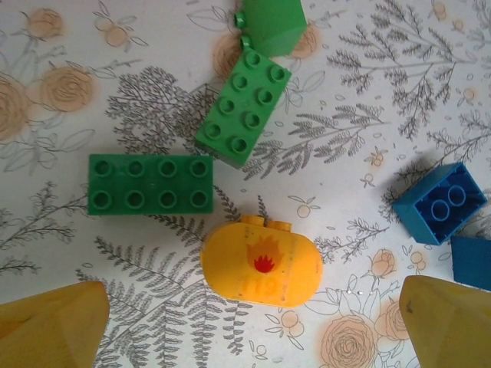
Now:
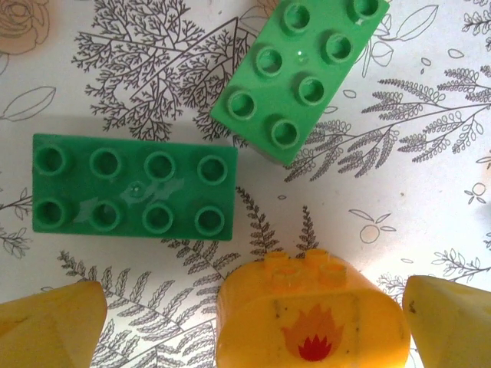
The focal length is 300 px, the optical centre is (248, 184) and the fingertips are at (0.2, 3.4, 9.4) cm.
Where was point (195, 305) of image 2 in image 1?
[191, 269]
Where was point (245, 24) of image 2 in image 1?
[211, 87]
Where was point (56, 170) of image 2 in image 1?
[105, 173]
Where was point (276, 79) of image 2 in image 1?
[231, 115]
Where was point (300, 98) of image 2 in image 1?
[246, 125]
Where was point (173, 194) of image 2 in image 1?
[175, 184]
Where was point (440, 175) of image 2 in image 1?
[343, 170]
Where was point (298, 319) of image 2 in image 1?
[257, 241]
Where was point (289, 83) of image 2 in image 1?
[239, 117]
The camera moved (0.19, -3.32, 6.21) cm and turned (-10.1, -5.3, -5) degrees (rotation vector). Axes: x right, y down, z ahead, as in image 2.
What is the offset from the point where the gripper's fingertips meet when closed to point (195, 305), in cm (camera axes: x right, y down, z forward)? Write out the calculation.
Same point in image 1: (191, 269)
Lens distortion: small
Corrected for the turn = (191, 269) rotated by (10.1, 5.3, 5) degrees = (216, 210)
Parallax in y = 210 - 305 = -95 px
Pixels from centre = 210 - 184 = 26 px
Depth = (focal length * move down - pixels from centre * move ahead) / parallax = (300 * (-3.32) - 26 * 6.21) / (-95) = (-996 - 161.46) / (-95) = -1157.46 / (-95) = 12.2 cm
Right of the camera = (x - centre x) * depth / focal length = (195 - 248) * 12.2 / 300 = -2.2 cm
Down from the camera = (y - centre y) * depth / focal length = (305 - 184) * 12.2 / 300 = 4.9 cm
Offset = (right, down, depth) - fingertips = (-2.2, 4.9, 12.2) - (0.2, 3.4, 9.4) = (-2.4, 1.5, 2.8) cm
Is that point where the fingertips would close? no
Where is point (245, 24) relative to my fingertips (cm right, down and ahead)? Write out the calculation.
Same point in image 1: (211, 87)
Lens distortion: small
Corrected for the turn = (211, 87) rotated by (10.1, 5.3, 5) degrees = (249, 23)
Parallax in x = 249 - 245 = 4 px, too small to triangulate
Estimated depth ≈ 11.2 cm
Right of the camera = (x - centre x) * depth / focal length = (245 - 248) * 11.2 / 300 = -0.1 cm
Down from the camera = (y - centre y) * depth / focal length = (24 - 184) * 11.2 / 300 = -6.0 cm
Offset = (right, down, depth) - fingertips = (-0.1, -6.0, 11.2) - (0.2, 3.4, 9.4) = (-0.3, -9.4, 1.8) cm
Is that point where the fingertips would close? no
